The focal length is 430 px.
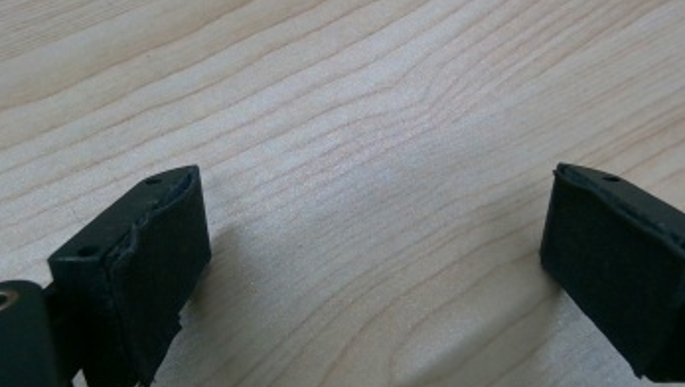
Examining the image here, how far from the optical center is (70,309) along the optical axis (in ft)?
0.202

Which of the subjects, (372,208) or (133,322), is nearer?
(133,322)

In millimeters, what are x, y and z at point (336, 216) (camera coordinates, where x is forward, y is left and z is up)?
(104, 1, -6)

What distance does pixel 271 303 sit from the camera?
3.75 inches

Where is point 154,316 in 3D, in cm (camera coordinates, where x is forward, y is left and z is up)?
(7.1, 3.1, -2.0)

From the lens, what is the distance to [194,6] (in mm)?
134

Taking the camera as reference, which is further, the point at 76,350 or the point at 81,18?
the point at 81,18

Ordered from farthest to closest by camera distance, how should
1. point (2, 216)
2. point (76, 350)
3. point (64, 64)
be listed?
point (64, 64), point (2, 216), point (76, 350)

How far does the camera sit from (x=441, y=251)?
100 millimetres

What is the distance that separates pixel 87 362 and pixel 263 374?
0.035 m

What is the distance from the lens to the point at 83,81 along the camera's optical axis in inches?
4.78

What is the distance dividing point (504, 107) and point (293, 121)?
0.058m

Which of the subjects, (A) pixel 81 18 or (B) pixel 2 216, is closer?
(B) pixel 2 216

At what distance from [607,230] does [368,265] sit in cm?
4.9

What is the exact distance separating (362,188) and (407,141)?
0.061 ft

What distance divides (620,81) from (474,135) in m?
0.049

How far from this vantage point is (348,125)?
0.115m

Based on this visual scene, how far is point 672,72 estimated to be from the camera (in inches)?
4.90

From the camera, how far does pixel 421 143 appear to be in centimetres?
11.3

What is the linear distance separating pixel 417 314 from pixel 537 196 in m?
0.044

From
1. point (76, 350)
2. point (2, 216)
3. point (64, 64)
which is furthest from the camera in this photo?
point (64, 64)

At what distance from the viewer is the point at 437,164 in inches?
4.35

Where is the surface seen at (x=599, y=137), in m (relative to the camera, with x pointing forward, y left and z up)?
(0.114, -0.069, 0.015)
